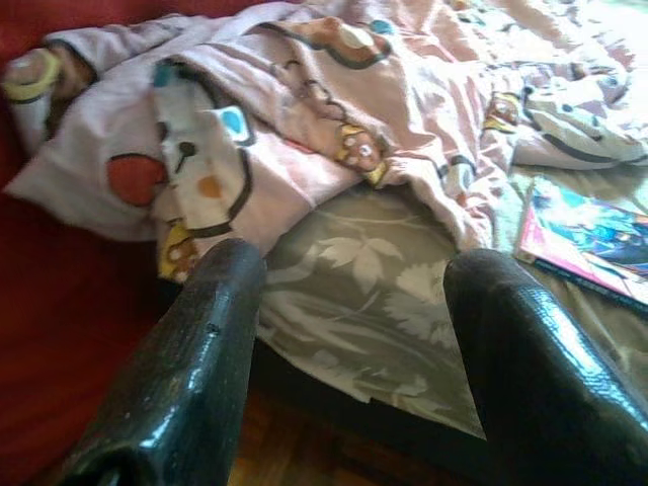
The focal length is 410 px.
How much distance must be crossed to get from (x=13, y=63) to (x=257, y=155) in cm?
22.9

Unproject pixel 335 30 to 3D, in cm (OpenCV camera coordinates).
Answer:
(0.7, -25.3, 48.4)

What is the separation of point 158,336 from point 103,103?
42.5 cm

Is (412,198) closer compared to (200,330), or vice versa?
(200,330)

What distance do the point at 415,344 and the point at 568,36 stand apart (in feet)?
2.647

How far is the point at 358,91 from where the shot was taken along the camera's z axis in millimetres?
473

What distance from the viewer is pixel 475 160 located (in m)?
0.470

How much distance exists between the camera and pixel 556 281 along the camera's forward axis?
412mm

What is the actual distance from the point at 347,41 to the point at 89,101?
0.946 feet

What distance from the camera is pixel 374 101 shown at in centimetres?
46.9

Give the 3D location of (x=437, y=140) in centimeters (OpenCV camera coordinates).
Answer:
(12.1, -11.6, 45.7)

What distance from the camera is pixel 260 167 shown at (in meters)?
0.406

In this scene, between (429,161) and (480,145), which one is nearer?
(429,161)

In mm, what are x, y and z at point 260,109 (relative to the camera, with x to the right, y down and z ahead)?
(-75, -147, 447)

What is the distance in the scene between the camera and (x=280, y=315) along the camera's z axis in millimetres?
494

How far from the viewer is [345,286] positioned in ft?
1.441

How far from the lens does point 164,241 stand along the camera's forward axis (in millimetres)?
431

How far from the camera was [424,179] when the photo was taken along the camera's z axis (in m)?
0.404

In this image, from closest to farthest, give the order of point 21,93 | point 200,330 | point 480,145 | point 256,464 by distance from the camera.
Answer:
point 200,330
point 21,93
point 480,145
point 256,464

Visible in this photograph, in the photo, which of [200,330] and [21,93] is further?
[21,93]

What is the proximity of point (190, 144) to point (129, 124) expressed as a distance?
0.063 meters

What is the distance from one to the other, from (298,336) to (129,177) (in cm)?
26.1

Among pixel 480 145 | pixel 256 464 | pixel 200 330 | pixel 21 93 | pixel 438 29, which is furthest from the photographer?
pixel 438 29
